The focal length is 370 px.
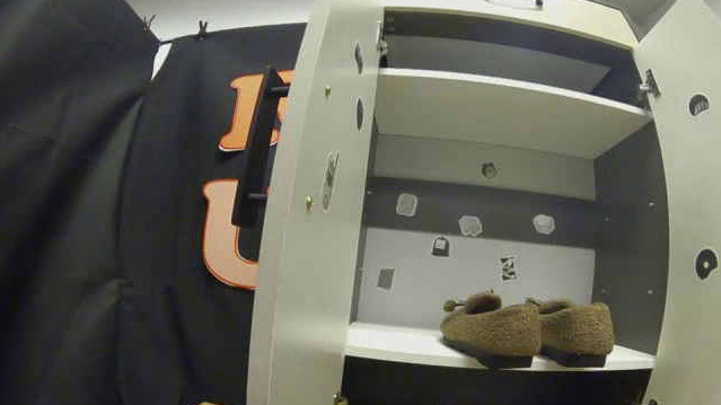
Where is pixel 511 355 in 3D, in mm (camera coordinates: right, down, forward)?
(180, 196, 359)

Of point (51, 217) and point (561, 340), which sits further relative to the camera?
point (51, 217)

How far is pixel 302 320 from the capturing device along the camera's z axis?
9.90 inches

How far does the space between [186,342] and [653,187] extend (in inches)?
48.04

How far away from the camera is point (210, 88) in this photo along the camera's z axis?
105.6cm

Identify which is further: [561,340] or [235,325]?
[235,325]

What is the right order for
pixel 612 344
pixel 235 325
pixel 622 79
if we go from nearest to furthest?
1. pixel 612 344
2. pixel 622 79
3. pixel 235 325

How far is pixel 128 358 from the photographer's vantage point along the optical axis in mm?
769

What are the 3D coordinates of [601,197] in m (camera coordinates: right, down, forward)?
(0.550, -0.035, 0.696)

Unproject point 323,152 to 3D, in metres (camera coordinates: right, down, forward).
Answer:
(-0.028, -0.044, 0.276)

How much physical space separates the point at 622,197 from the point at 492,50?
0.44m

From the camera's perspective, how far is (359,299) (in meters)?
0.75

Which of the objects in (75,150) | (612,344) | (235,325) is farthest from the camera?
(235,325)

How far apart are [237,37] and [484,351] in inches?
50.94

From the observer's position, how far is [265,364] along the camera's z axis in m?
0.19

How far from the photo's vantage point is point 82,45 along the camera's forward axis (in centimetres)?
66.1

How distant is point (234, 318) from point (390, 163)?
0.61 metres

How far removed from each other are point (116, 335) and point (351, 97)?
926mm

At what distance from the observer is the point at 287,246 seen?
0.21 m

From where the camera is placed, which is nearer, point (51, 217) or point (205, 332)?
point (51, 217)

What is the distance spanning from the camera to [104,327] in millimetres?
717

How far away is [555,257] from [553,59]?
1.635 feet

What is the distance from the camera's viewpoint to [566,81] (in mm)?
709
